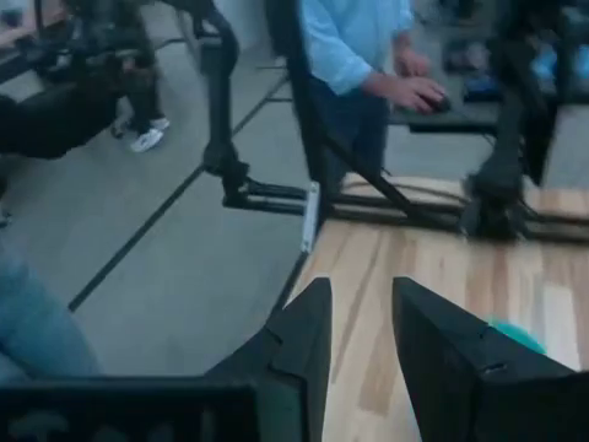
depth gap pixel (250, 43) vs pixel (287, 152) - 1.56 meters.
